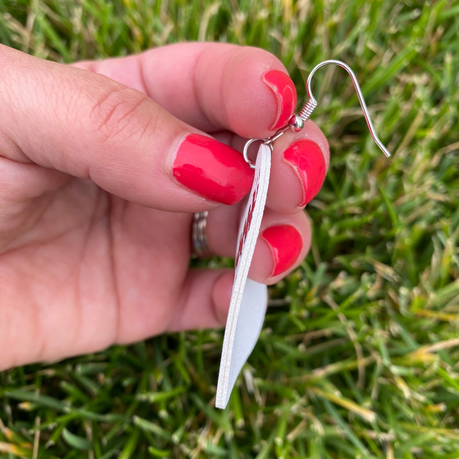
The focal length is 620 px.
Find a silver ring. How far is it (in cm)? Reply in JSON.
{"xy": [200, 235], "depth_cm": 16.0}
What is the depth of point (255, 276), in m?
0.135
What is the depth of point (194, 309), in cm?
16.2
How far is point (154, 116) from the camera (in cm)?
11.8
